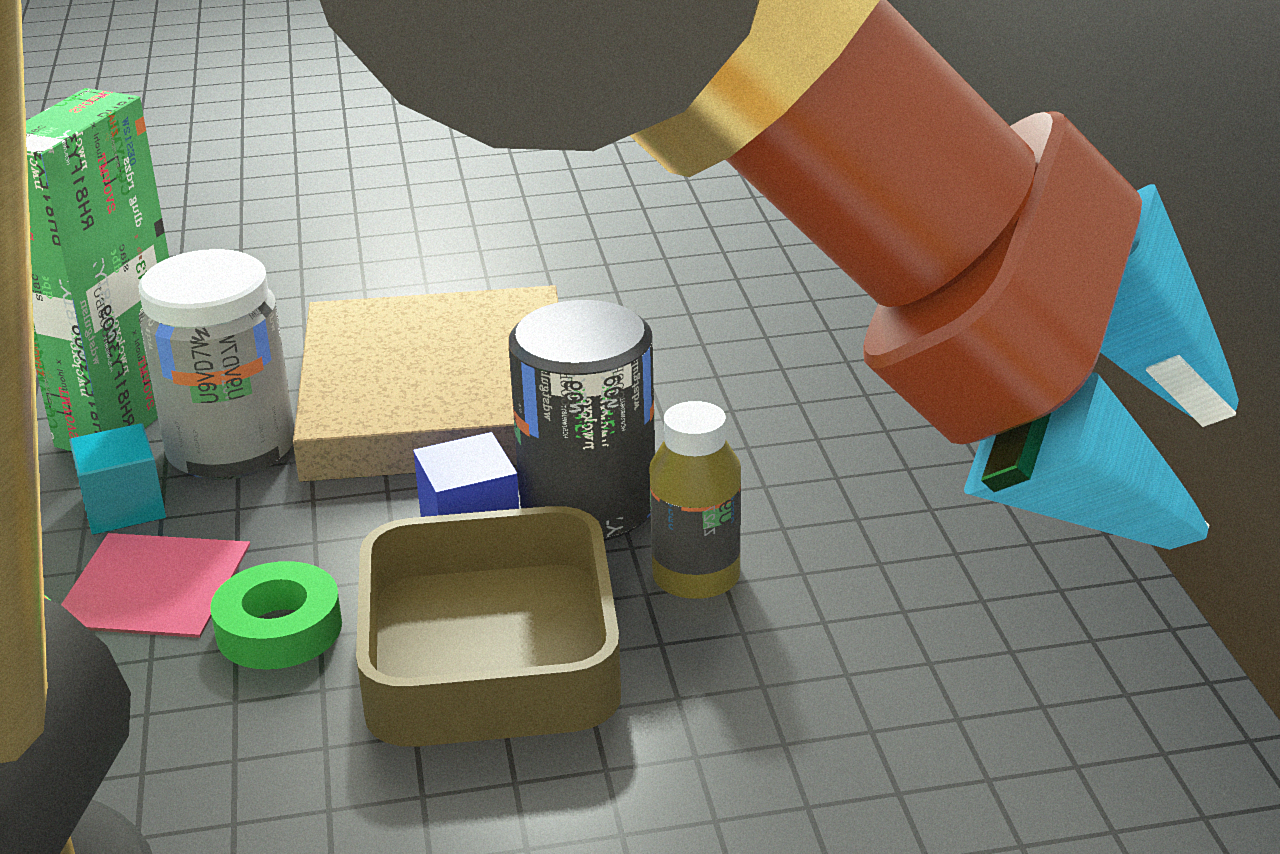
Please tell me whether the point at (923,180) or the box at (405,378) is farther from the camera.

The box at (405,378)

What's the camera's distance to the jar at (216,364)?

966 mm

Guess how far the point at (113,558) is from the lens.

947 mm

